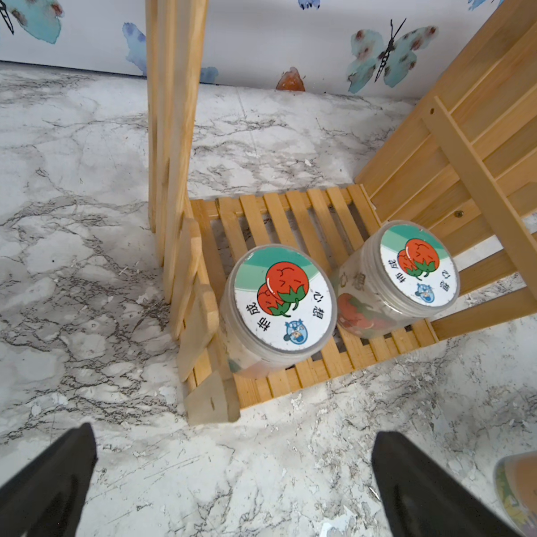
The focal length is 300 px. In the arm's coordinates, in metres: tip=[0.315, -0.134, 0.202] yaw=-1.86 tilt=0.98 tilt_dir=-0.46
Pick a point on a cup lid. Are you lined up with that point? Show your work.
Cup lid: pixel (283, 291)
Spot straight below the gripper: (179, 444)
Error right in the image ≈ 0.058 m
Error up in the image ≈ 0.090 m
Image right, in the arm's axes = (cos(yaw), sin(yaw)) = (cos(-1.86), sin(-1.86)) = (-0.285, -0.958)
Image up, in the arm's axes = (-sin(yaw), cos(yaw)) = (0.958, -0.285)
Move = error right × image right + error up × image up = 0.058 × (-0.285, -0.958) + 0.090 × (0.958, -0.285) = (0.070, -0.081) m
New position = tip + move = (0.315, -0.134) + (0.070, -0.081) = (0.385, -0.215) m
Length of the move = √(0.070² + (-0.081)²) = 0.107 m
Lined up (within 0.02 m)? 0.107 ≥ 0.02, so no
